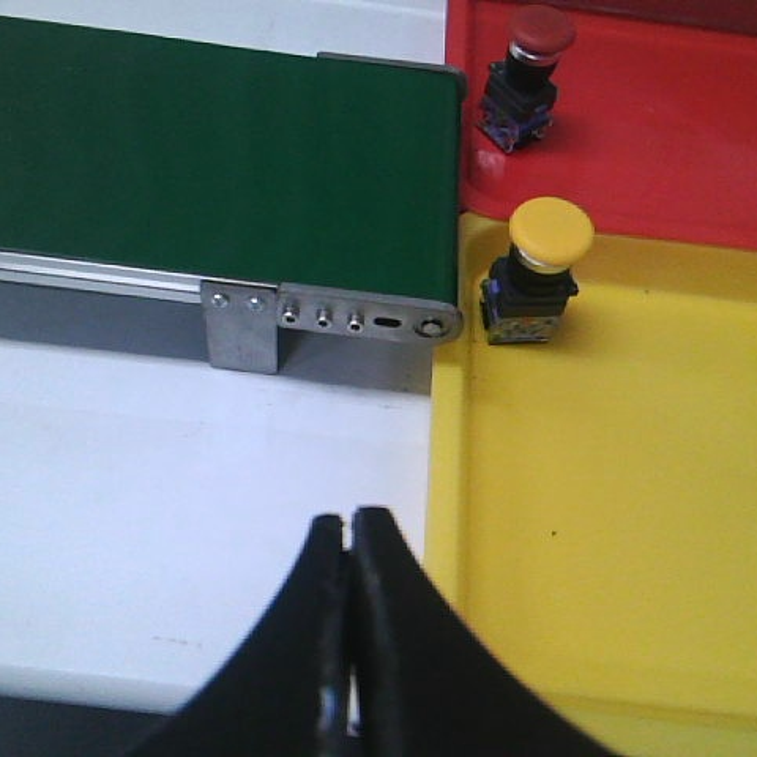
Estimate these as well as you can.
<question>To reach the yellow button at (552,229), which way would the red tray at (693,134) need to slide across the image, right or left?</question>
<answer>left</answer>
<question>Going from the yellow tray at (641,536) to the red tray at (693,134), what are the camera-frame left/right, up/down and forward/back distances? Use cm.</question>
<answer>right by 8.8 cm, up by 22.3 cm, forward by 14.8 cm</answer>
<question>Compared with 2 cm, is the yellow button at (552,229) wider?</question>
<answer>yep</answer>
